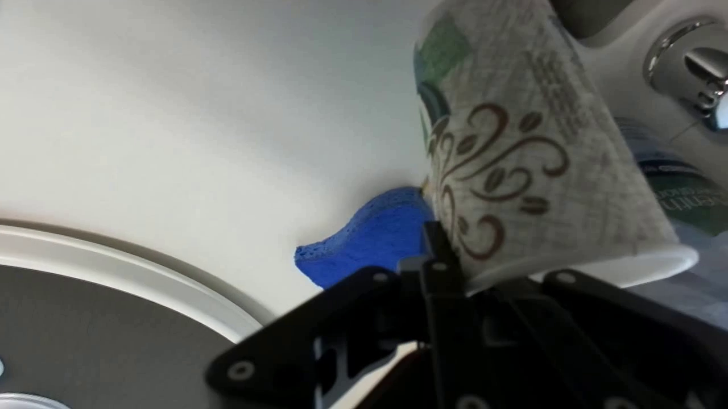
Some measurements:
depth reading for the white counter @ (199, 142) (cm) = 27.4
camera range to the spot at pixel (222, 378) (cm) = 8.2
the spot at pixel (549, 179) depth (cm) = 11.9
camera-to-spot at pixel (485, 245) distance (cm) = 12.3
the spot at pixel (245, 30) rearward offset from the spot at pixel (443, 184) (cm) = 8.8
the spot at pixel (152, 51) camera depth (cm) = 23.5
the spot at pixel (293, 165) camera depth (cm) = 29.1
